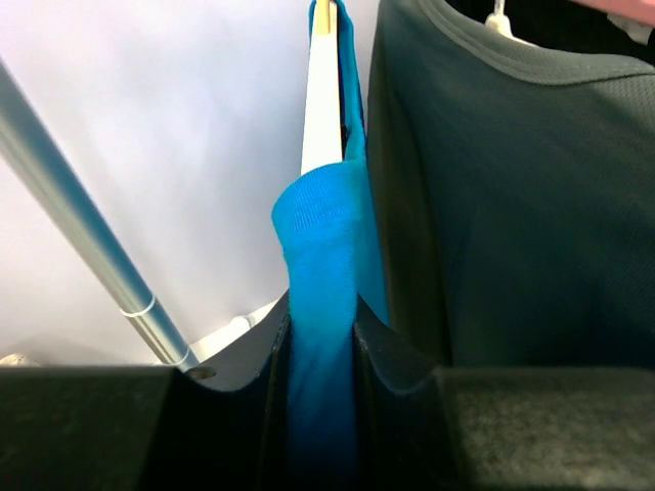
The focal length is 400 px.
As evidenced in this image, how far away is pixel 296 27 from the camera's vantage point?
389 millimetres

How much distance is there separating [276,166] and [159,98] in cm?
15.0

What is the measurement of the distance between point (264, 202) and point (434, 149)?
0.966 ft

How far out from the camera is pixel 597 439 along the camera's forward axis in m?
0.03

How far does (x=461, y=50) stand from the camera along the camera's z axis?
0.635 ft

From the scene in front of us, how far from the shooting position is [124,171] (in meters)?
0.39

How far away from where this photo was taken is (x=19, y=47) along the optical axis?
0.30 meters

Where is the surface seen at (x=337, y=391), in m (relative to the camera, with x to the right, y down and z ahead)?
(0.002, 0.039, 0.109)

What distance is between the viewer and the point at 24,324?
0.44 meters

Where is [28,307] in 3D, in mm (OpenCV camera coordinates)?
(-326, 63, 428)

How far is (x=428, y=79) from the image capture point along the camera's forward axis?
0.22 meters

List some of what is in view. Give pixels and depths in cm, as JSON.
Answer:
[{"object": "blue t-shirt", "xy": [323, 235], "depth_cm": 12.7}]

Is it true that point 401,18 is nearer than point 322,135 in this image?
No

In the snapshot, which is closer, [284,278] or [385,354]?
[385,354]

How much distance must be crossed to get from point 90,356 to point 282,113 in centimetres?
39.8

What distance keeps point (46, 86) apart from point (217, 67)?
0.14m

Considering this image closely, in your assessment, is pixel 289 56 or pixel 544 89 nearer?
pixel 544 89

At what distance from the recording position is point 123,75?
0.34 metres
